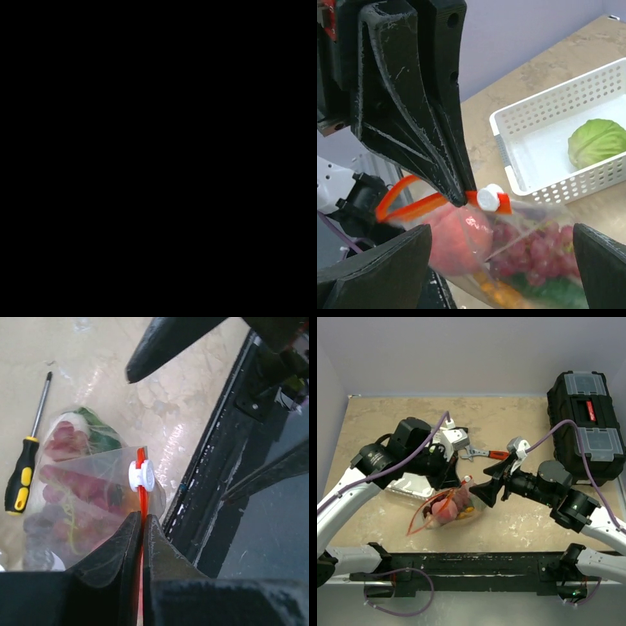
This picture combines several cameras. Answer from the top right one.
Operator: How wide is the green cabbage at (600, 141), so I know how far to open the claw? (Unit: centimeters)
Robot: 9.3 centimeters
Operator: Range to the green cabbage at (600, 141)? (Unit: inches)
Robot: 16.6 inches
